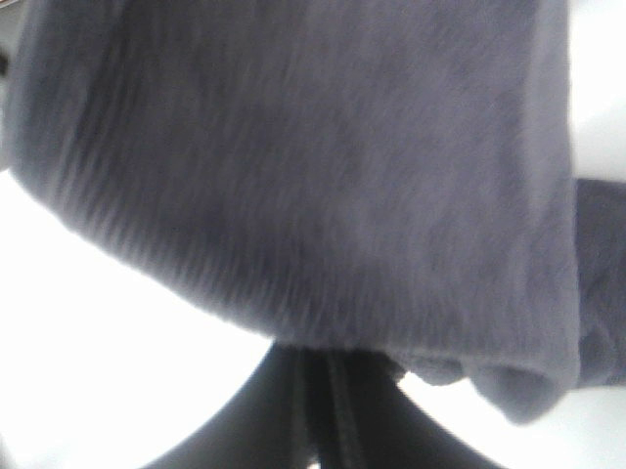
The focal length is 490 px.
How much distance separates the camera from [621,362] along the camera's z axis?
194 mm

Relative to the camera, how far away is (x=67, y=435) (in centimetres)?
28.9

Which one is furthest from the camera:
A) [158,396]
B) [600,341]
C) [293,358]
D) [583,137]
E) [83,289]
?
[83,289]

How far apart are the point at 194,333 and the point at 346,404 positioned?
0.225m

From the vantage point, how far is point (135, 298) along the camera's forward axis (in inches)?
12.29

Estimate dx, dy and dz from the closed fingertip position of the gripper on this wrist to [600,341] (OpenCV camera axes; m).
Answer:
(0.112, 0.017, 0.073)

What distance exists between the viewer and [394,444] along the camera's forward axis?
2.58 inches

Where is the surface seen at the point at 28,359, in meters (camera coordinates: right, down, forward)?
(-0.185, 0.092, 0.322)

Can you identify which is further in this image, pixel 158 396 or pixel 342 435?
pixel 158 396

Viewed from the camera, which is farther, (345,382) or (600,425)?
(600,425)

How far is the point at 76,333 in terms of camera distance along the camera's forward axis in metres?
0.317

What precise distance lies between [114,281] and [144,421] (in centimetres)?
9.5

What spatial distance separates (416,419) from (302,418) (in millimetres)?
17

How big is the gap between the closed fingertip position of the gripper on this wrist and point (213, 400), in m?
0.168

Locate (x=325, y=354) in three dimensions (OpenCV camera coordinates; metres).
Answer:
(0.002, 0.026, 0.095)

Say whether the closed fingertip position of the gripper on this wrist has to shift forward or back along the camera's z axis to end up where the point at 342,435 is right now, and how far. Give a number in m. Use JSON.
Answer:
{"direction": "back", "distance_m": 0.052}

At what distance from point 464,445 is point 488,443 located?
16.3 centimetres

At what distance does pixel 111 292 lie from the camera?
0.321 m

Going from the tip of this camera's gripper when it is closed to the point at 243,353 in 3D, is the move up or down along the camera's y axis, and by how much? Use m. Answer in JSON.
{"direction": "down", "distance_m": 0.043}

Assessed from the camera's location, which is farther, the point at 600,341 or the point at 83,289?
the point at 83,289

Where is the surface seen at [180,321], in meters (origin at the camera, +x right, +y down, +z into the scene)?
(-0.079, 0.062, 0.292)

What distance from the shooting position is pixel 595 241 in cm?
20.5

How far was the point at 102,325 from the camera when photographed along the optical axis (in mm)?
313

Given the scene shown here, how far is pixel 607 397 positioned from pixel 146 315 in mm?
245

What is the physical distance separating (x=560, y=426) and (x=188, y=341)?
0.192 m

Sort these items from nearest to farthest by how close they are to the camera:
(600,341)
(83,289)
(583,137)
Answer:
1. (600,341)
2. (583,137)
3. (83,289)

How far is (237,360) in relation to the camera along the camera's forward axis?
0.881 feet
